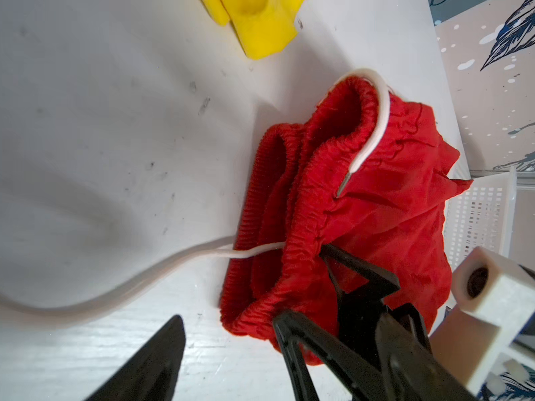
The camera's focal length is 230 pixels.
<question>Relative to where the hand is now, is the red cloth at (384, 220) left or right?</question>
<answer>right</answer>
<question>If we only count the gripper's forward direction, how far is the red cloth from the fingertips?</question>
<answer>9.0 cm</answer>
